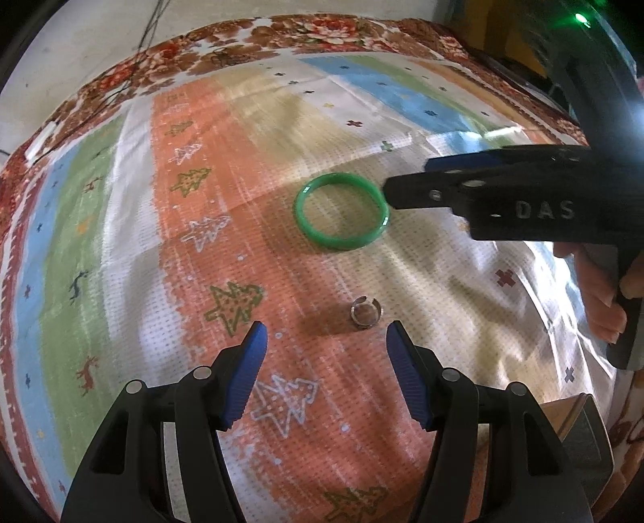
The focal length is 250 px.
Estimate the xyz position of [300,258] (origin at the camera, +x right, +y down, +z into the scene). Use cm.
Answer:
(-1.8, -0.5, 16.8)

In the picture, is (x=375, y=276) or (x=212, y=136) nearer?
(x=375, y=276)

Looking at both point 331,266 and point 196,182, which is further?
point 196,182

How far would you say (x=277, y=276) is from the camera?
0.160 meters

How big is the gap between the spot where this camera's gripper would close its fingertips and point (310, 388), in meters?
0.035

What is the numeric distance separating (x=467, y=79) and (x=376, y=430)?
0.861m

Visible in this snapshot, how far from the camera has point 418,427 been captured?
11.4cm

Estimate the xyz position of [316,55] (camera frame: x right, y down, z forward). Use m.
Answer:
(-0.024, -0.494, 0.425)

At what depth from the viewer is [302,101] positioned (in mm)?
276

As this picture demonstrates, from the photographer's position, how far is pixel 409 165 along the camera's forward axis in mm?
217

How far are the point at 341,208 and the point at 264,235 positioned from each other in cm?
6.3

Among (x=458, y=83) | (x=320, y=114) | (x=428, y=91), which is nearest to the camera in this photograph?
(x=320, y=114)

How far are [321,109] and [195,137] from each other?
0.519 ft

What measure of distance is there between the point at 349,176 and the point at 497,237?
154 mm

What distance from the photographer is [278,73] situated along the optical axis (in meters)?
0.340

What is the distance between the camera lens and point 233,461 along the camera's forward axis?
0.098m

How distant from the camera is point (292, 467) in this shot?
10.1cm

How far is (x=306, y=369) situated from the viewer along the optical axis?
13.2cm

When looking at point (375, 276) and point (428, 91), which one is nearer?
point (375, 276)

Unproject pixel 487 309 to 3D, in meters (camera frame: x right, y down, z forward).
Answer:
(0.120, 0.032, 0.154)

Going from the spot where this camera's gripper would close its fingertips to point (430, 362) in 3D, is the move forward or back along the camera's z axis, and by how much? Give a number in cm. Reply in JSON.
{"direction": "back", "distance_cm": 4.7}

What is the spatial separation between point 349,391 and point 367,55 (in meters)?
0.713

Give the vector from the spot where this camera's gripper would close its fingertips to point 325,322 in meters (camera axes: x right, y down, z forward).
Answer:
(0.000, -0.001, 0.016)

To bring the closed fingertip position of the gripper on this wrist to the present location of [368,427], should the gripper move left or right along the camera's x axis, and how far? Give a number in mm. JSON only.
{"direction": "right", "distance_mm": 24}

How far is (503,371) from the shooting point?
12.7cm

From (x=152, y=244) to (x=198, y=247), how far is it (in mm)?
45

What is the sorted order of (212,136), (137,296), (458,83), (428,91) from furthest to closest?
(458,83) → (428,91) → (212,136) → (137,296)
